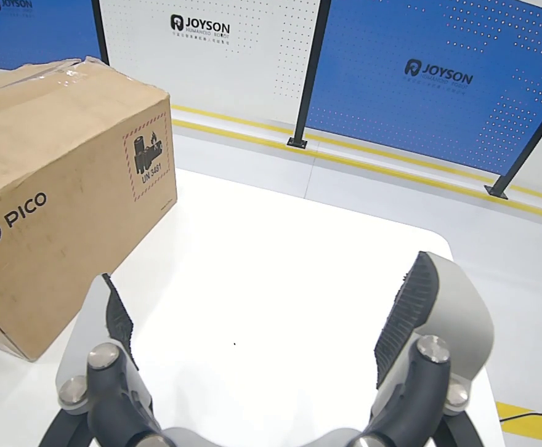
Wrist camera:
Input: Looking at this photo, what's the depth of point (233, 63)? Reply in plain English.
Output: Point (233, 63) is at a depth of 2.066m.
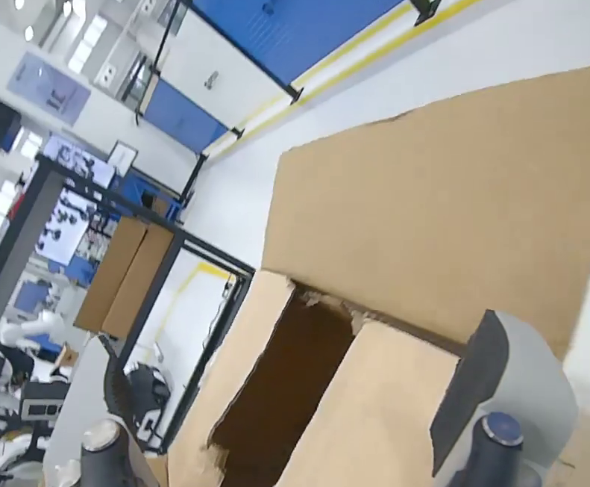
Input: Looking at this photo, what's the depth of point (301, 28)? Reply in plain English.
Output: Point (301, 28) is at a depth of 2.700m.
